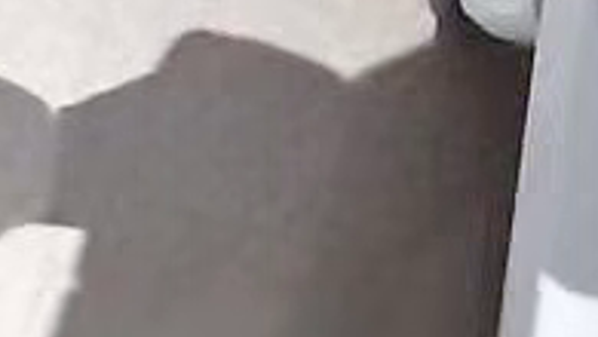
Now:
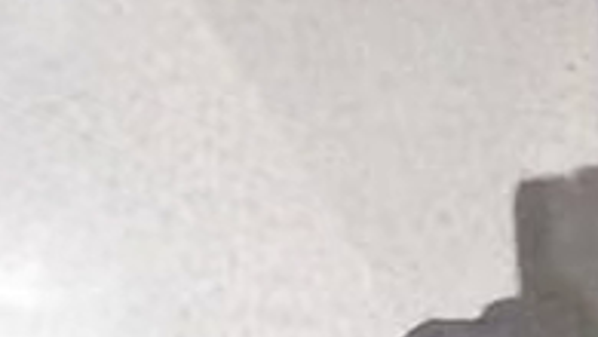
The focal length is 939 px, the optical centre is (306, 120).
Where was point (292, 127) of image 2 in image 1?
out of view
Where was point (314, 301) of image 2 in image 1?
out of view
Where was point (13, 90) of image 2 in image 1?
out of view
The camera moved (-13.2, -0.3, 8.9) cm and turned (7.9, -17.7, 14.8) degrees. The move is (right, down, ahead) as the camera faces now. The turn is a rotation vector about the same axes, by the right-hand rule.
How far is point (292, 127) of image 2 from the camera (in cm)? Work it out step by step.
Same point in image 1: out of view, so can't triangulate
Estimated depth ≈ 53.7 cm
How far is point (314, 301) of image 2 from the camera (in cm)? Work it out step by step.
Same point in image 1: out of view, so can't triangulate
Estimated depth ≈ 50.6 cm
